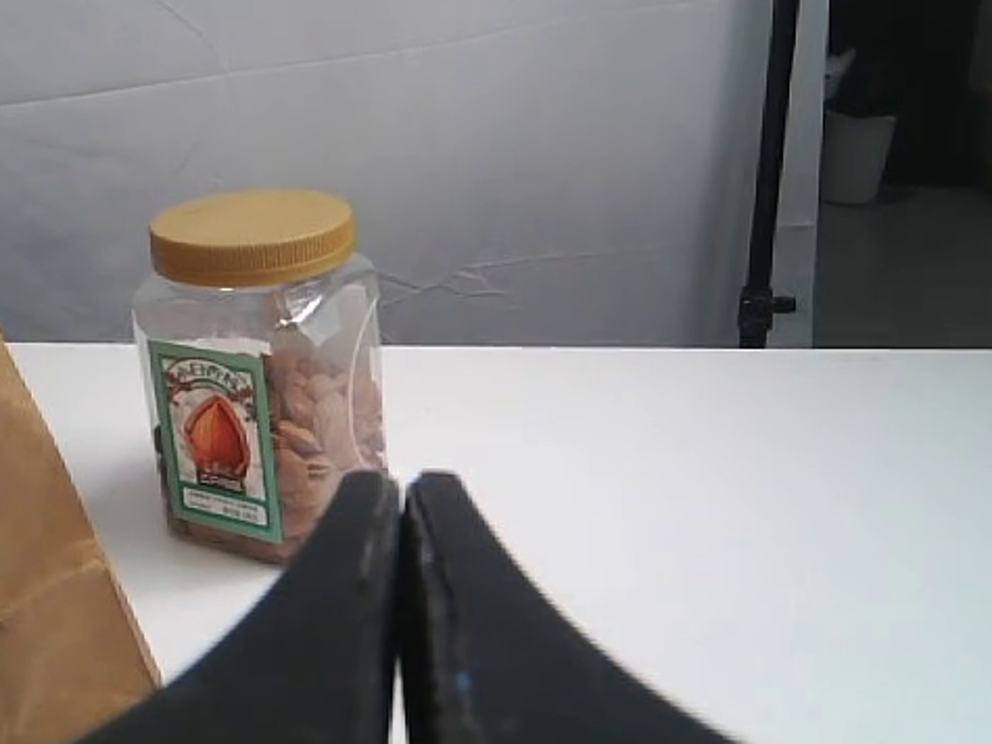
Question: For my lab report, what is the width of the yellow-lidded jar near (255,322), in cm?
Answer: 12

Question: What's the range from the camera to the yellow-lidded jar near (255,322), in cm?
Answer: 47

